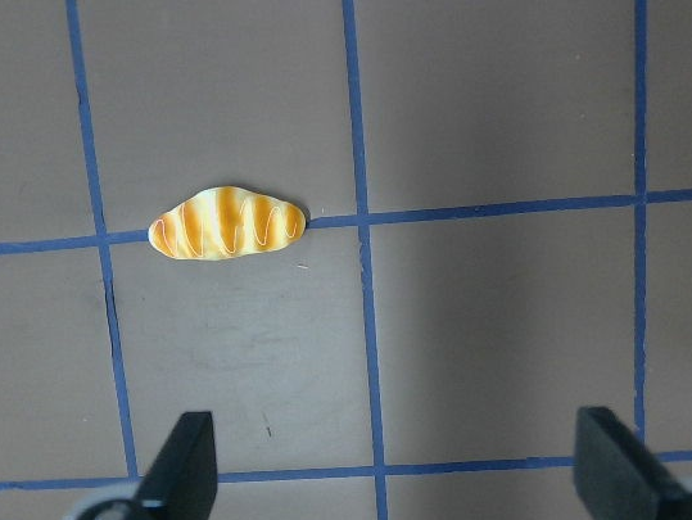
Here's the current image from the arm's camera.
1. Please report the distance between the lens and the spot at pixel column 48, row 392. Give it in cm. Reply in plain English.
The z-distance from the camera to the spot at pixel column 48, row 392 is 57.5 cm.
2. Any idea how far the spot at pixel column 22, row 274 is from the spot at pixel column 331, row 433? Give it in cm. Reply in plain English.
The spot at pixel column 22, row 274 and the spot at pixel column 331, row 433 are 32.4 cm apart.
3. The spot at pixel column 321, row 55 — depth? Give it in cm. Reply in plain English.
The z-distance from the camera to the spot at pixel column 321, row 55 is 51.5 cm.
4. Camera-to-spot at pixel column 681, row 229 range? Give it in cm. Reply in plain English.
Relative to the camera, the spot at pixel column 681, row 229 sits at a depth of 51.4 cm.
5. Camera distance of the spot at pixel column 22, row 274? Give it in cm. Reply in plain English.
The spot at pixel column 22, row 274 is at a depth of 56.0 cm.
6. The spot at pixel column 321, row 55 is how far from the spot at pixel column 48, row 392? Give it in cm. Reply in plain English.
distance from the spot at pixel column 48, row 392 to the spot at pixel column 321, row 55 is roughly 40.5 cm
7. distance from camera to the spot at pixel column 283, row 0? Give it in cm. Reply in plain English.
Looking through the camera, the spot at pixel column 283, row 0 is about 51.1 cm away.
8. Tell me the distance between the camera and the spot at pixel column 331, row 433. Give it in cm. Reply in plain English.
The estimated depth of the spot at pixel column 331, row 433 from the camera is 56.2 cm.
